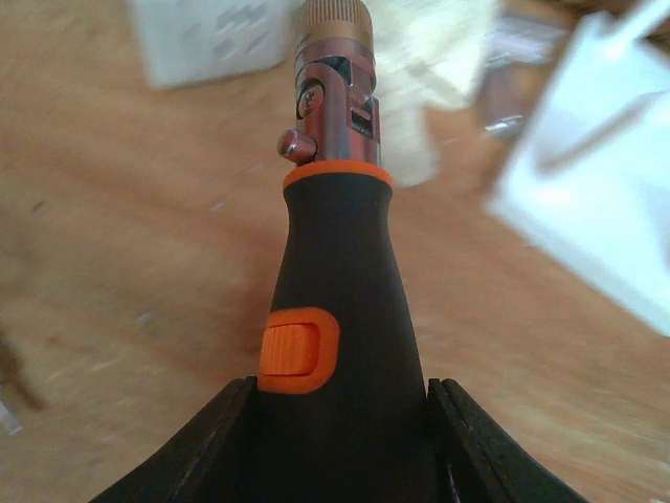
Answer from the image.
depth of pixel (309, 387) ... 6.9 centimetres
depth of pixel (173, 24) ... 14.3 centimetres
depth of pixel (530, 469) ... 5.5 centimetres
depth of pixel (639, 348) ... 19.4 centimetres
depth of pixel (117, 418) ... 13.3 centimetres
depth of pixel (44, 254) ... 14.4 centimetres
